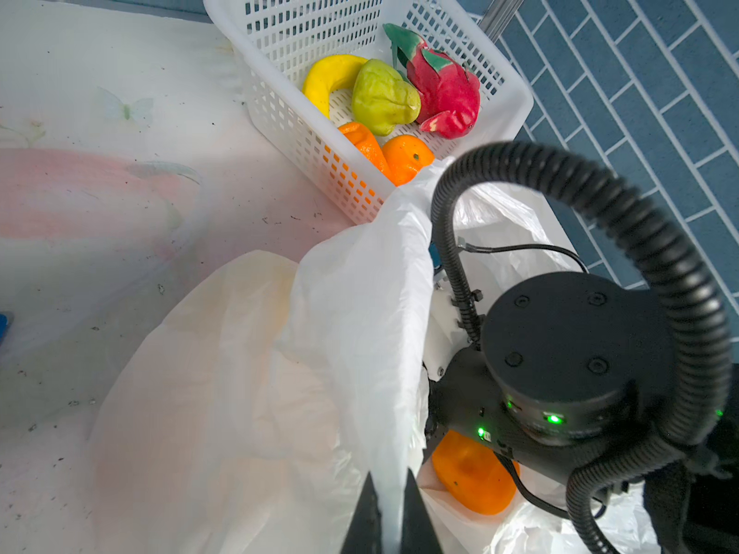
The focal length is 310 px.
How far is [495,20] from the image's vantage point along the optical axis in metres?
0.60

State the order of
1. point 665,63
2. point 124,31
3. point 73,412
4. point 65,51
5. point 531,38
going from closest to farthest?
point 73,412, point 65,51, point 124,31, point 665,63, point 531,38

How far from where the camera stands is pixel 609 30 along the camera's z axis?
0.48m

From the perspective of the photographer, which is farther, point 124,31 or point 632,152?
point 632,152

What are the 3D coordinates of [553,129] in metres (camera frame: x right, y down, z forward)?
(0.349, -0.259, 0.580)

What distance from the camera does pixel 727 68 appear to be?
1.292ft

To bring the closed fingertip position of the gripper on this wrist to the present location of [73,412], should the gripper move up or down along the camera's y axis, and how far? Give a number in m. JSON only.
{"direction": "down", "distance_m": 0.027}

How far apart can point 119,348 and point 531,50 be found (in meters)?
0.73

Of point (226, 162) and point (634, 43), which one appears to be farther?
point (634, 43)

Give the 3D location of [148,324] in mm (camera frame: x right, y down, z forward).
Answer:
(-168, 35, 248)

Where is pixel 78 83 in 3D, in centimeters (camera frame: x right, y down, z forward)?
(-25.3, -15.8, 30.1)

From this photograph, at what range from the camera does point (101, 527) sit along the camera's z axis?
196mm

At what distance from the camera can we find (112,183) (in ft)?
0.91

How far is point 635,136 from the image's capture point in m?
0.48

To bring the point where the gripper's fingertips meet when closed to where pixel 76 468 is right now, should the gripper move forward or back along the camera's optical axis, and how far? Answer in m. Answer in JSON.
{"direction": "forward", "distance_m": 0.111}

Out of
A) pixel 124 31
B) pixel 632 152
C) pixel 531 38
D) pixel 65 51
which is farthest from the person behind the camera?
pixel 531 38

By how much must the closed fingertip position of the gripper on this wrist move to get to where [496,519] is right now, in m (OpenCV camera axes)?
(0.072, 0.083, 0.085)

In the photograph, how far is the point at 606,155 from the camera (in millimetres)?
522

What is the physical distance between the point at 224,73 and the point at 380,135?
181 mm

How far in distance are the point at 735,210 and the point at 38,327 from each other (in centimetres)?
77.8

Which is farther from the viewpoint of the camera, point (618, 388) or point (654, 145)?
point (654, 145)

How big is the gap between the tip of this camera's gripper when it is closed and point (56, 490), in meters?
0.23

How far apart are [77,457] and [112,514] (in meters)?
0.04

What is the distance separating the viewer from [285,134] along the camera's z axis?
1.043 ft

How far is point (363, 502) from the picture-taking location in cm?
7.4

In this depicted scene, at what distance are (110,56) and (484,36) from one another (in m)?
0.43

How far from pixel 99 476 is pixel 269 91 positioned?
0.29m
